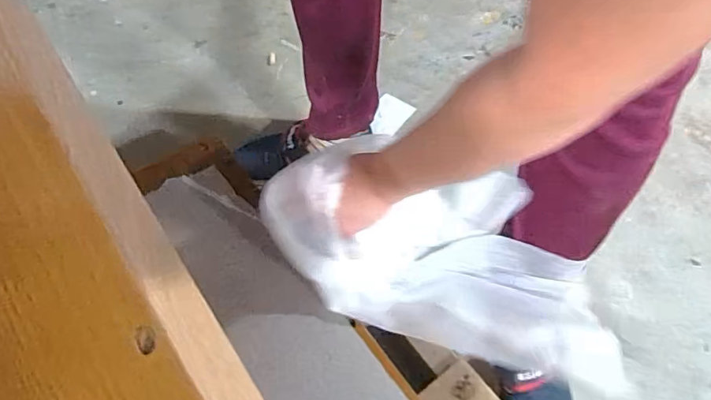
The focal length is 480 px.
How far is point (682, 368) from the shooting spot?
0.647m

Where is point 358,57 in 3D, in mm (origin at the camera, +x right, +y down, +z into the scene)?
(4, -189, 649)

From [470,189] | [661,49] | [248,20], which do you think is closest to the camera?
[661,49]

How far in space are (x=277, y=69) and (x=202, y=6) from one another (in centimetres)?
29.5

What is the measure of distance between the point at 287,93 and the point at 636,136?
672mm

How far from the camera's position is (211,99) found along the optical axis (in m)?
0.947

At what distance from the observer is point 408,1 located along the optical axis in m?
1.109

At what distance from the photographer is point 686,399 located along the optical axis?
2.046 ft

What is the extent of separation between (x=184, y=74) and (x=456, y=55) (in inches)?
21.99

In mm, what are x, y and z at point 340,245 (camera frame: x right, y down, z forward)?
(-16, 47, 498)

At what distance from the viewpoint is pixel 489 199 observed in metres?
0.503

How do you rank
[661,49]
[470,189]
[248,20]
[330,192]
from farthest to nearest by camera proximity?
[248,20], [470,189], [330,192], [661,49]

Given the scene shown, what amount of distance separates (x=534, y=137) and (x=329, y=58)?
440 millimetres

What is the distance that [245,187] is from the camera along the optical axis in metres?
0.622

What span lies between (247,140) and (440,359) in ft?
1.699

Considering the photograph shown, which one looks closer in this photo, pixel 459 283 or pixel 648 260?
pixel 459 283

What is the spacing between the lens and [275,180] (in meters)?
0.498

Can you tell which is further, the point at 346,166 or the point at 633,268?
the point at 633,268

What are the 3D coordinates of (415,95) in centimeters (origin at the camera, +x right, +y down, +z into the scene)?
(11.7, -20.3, 94.4)

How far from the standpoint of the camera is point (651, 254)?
74.8cm

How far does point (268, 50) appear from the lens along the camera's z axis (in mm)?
1011

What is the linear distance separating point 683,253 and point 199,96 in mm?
895

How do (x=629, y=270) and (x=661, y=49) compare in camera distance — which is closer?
(x=661, y=49)
